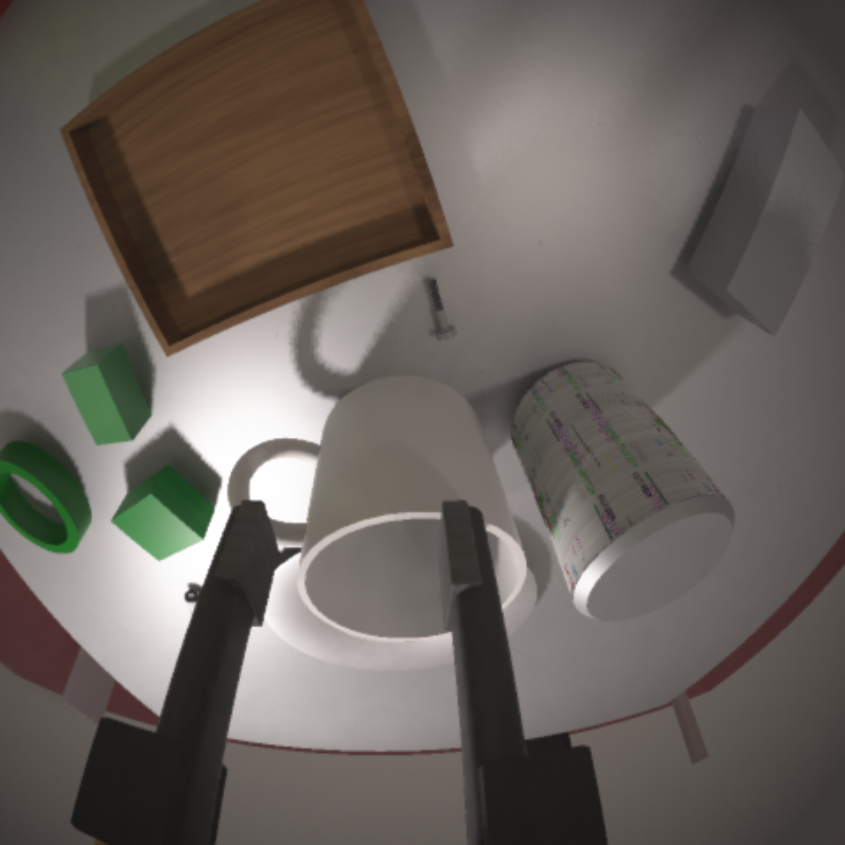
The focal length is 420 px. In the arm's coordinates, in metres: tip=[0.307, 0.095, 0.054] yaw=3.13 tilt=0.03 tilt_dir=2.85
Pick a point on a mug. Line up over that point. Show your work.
Mug: at (381, 477)
Going straight down, the gripper lands at: (354, 526)
Offset right in the image ≈ 0.009 m
Offset up in the image ≈ 0.005 m
Image right, in the arm's axes = (cos(yaw), sin(yaw)) = (cos(3.13), sin(3.13)) = (-1.000, 0.012)
Image up, in the arm's axes = (-sin(yaw), cos(yaw)) = (-0.012, -1.000)
Move = offset right × image right + offset up × image up = 0.009 × (-1.000, 0.012) + 0.005 × (-0.012, -1.000) = (-0.009, -0.005) m
Goal = tip + move = (0.307, 0.095) + (-0.009, -0.005) = (0.298, 0.090) m
Length of the move = √((-0.009)² + (-0.005)²) = 0.010 m
Lined up to begin with (within 0.02 m)? 0.010 < 0.02, so yes
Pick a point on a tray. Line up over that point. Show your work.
Tray: at (256, 168)
Going straight down, the gripper lands at: (354, 526)
Offset right in the image ≈ -0.040 m
Offset up in the image ≈ 0.109 m
Image right, in the arm's axes = (cos(yaw), sin(yaw)) = (cos(3.13), sin(3.13)) = (-1.000, 0.012)
Image up, in the arm's axes = (-sin(yaw), cos(yaw)) = (-0.012, -1.000)
Move = offset right × image right + offset up × image up = -0.040 × (-1.000, 0.012) + 0.109 × (-0.012, -1.000) = (0.039, -0.109) m
Goal = tip + move = (0.307, 0.095) + (0.039, -0.109) = (0.346, -0.014) m
Length of the move = √(0.039² + (-0.109)²) = 0.116 m
Lined up to begin with (within 0.02 m)? 0.116 ≥ 0.02, so no
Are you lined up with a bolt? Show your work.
Bolt: at (440, 314)
Going straight down, the gripper lands at: (354, 526)
Offset right in the image ≈ 0.037 m
Offset up in the image ≈ 0.040 m
Image right, in the arm's axes = (cos(yaw), sin(yaw)) = (cos(3.13), sin(3.13)) = (-1.000, 0.012)
Image up, in the arm's axes = (-sin(yaw), cos(yaw)) = (-0.012, -1.000)
Move = offset right × image right + offset up × image up = 0.037 × (-1.000, 0.012) + 0.040 × (-0.012, -1.000) = (-0.037, -0.040) m
Goal = tip + move = (0.307, 0.095) + (-0.037, -0.040) = (0.270, 0.055) m
Length of the move = √((-0.037)² + (-0.040)²) = 0.054 m
Lined up (within 0.02 m)? 0.054 ≥ 0.02, so no
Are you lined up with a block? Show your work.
Block: at (108, 395)
Going straight down, the gripper lands at: (354, 526)
Offset right in the image ≈ -0.127 m
Offset up in the image ≈ 0.017 m
Image right, in the arm's axes = (cos(yaw), sin(yaw)) = (cos(3.13), sin(3.13)) = (-1.000, 0.012)
Image up, in the arm's axes = (-sin(yaw), cos(yaw)) = (-0.012, -1.000)
Move = offset right × image right + offset up × image up = -0.127 × (-1.000, 0.012) + 0.017 × (-0.012, -1.000) = (0.127, -0.019) m
Goal = tip + move = (0.307, 0.095) + (0.127, -0.019) = (0.434, 0.076) m
Length of the move = √(0.127² + (-0.019)²) = 0.128 m
Lined up (within 0.02 m)? 0.128 ≥ 0.02, so no
